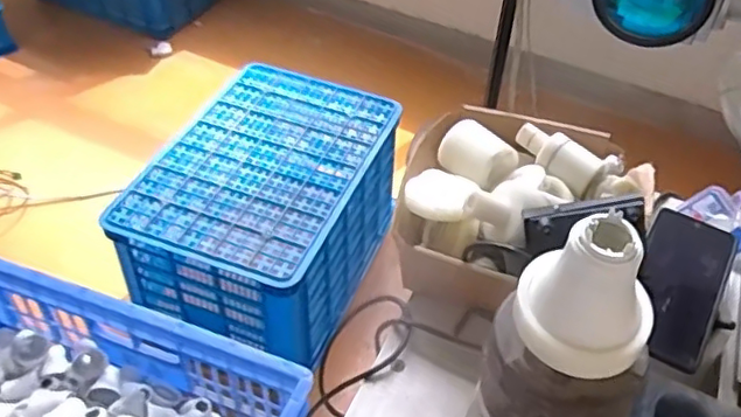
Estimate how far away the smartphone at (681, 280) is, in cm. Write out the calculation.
Edges: (698, 220), (658, 360)
Physical size across the view ≈ 12.5 cm
Apparent size = √((698 − 658)² + (360 − 220)²) = 146 px
Focal length ≈ 680 px
Depth = focal length × physical size ÷ apparent size = 680 × 12.5 ÷ 146 = 58.2 cm
